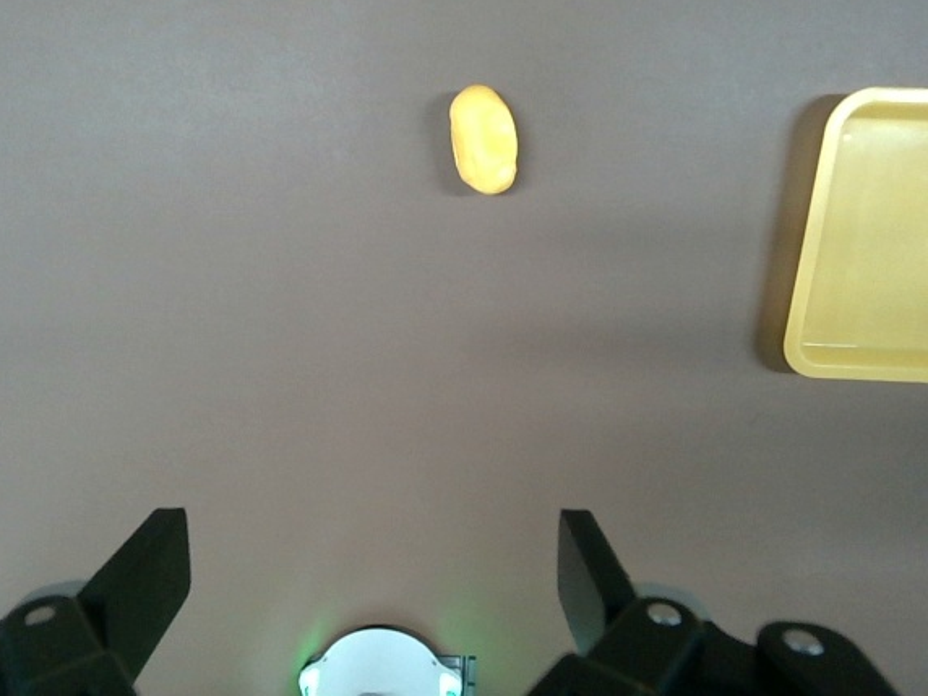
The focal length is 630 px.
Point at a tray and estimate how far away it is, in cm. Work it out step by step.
Position in the image: (857, 322)
Edges: (855, 93), (855, 378)
Apparent size = 378 − 93 = 285 px
Actual size ≈ 26.1 cm
Distance = focal length × actual size ÷ apparent size = 630 × 26.1 ÷ 285 = 57.7 cm
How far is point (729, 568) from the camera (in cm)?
66.8
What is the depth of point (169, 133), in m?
0.59
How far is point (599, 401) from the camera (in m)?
0.63
